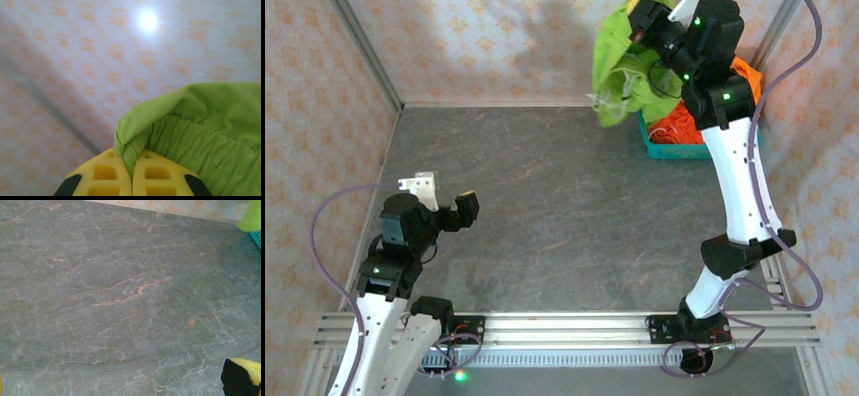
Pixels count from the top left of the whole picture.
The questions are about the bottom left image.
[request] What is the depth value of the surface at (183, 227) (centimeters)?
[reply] around 61.4 cm
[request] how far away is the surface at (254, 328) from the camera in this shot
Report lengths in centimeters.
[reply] around 47.7 cm
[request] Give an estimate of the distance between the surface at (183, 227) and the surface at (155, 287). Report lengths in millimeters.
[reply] around 247 mm
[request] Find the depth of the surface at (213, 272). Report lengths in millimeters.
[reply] around 540 mm
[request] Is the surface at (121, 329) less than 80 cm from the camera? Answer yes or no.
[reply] yes
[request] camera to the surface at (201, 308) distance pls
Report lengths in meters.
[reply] around 0.464 m
